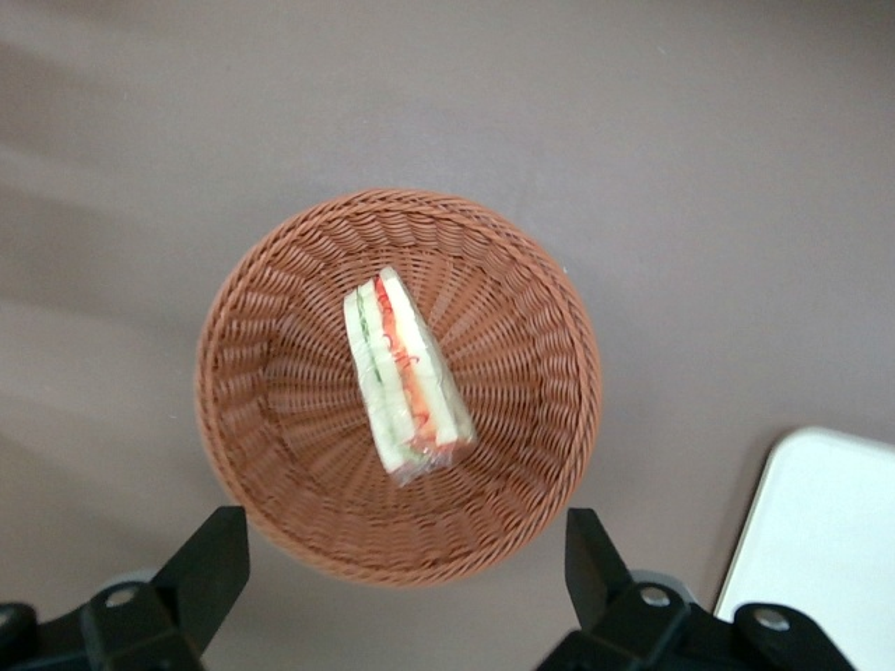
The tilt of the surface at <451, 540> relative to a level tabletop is 59 deg.
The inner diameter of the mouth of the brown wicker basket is 27.4 cm.
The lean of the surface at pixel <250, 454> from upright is 33 deg.
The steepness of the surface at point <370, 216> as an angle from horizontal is 63 deg.
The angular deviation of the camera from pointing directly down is 6 deg.
